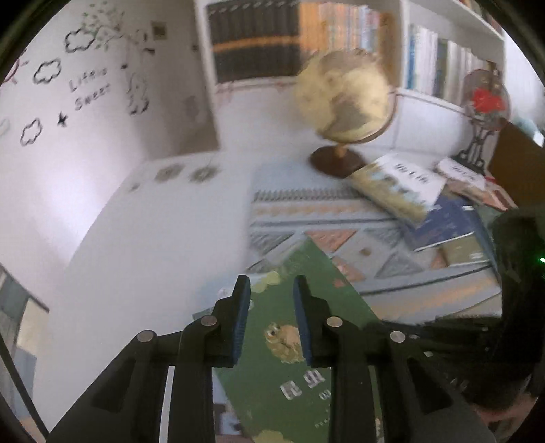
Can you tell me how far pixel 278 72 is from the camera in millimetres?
421

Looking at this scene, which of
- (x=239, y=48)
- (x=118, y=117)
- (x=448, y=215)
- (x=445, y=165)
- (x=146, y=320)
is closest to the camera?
(x=146, y=320)

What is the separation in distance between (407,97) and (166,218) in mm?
674

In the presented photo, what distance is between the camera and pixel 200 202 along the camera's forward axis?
1.312 feet

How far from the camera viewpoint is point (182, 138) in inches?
96.27

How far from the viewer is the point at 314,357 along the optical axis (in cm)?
6.5

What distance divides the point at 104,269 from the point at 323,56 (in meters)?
0.560

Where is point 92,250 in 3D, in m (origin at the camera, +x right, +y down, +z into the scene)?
(-0.388, 0.059, 0.327)

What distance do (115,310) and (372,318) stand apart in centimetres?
34.5

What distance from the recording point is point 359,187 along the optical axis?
0.365 m

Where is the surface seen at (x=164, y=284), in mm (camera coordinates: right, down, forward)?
(-159, 93, 272)

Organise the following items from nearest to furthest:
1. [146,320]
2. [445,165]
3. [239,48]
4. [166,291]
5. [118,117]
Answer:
[146,320], [166,291], [239,48], [445,165], [118,117]

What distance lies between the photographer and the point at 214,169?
49.1cm

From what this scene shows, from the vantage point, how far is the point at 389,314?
0.714 feet

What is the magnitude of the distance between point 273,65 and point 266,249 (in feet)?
1.420

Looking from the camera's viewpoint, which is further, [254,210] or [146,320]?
[254,210]

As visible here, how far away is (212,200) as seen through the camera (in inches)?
15.84

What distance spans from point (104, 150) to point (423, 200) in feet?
6.017

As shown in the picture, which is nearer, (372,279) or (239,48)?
(372,279)

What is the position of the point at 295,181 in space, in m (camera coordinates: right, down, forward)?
(0.046, -0.081, 0.423)

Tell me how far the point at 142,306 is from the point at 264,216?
9.67 inches

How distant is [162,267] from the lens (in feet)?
0.966

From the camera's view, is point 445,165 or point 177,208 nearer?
point 177,208
